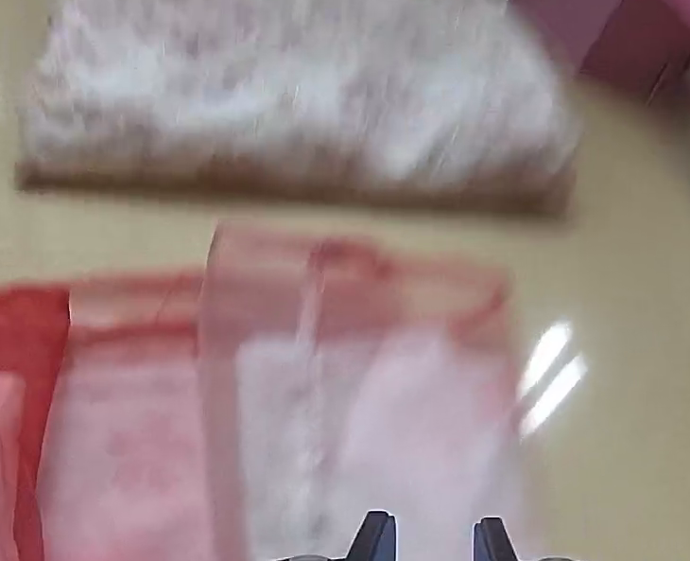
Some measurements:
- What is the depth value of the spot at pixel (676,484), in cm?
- Approx. 26.4 centimeters.
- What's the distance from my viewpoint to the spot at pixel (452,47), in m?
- Approx. 0.396 meters.
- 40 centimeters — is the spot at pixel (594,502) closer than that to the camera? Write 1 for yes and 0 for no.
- 1
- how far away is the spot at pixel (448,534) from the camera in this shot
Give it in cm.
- Approx. 22.5 centimeters.
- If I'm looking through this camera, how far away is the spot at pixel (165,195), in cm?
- Approx. 30.0 centimeters.
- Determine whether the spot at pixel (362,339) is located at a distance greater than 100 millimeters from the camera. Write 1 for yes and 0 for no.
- 1
